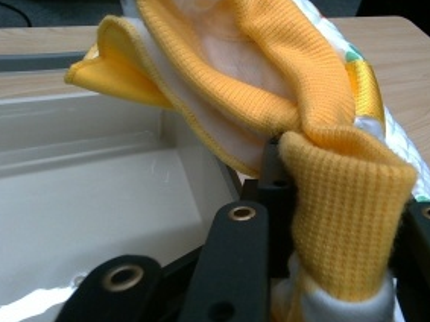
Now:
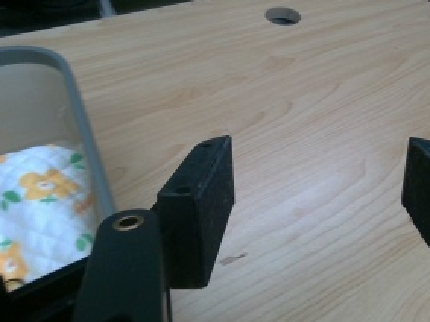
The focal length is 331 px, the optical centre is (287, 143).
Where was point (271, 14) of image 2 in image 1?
hidden
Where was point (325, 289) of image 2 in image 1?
hidden
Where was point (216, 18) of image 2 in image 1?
hidden
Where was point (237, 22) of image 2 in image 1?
hidden
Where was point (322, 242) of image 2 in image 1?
hidden
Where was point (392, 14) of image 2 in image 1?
[422, 64]
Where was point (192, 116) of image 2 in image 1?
hidden
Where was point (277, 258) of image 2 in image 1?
hidden
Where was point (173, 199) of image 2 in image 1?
on the gripper
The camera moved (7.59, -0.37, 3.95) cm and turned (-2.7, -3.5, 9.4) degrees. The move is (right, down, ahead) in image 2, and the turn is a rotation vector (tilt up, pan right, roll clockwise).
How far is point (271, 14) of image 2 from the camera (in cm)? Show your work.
Match in image 1: hidden, so can't triangulate
Depth by eye ≈ 45.2 cm
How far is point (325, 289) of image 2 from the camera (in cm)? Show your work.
Match in image 1: hidden, so can't triangulate
Depth by eye ≈ 22.5 cm
